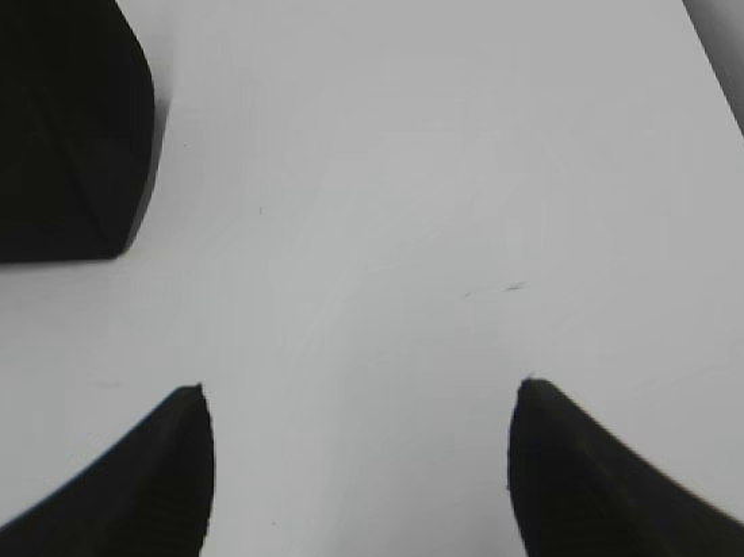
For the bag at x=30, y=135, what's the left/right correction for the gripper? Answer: It comes to 148mm to the left.
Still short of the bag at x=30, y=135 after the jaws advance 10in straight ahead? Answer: No.
